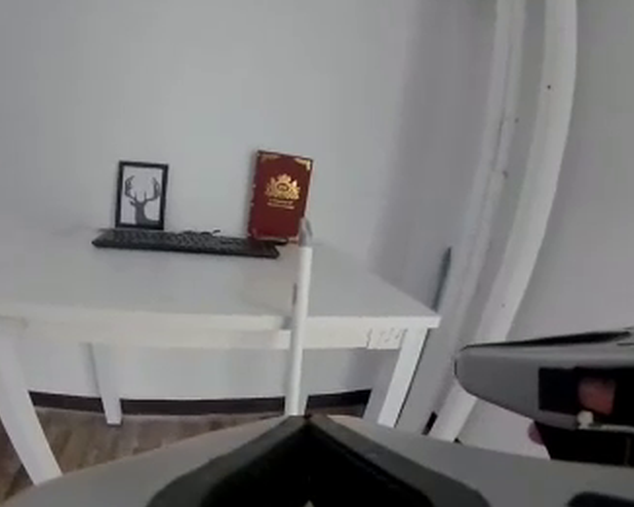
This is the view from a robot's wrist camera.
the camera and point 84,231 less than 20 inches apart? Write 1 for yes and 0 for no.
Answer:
0
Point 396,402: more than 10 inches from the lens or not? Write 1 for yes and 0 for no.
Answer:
1
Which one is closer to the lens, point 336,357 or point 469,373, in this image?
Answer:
point 469,373
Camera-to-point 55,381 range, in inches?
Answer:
32.0
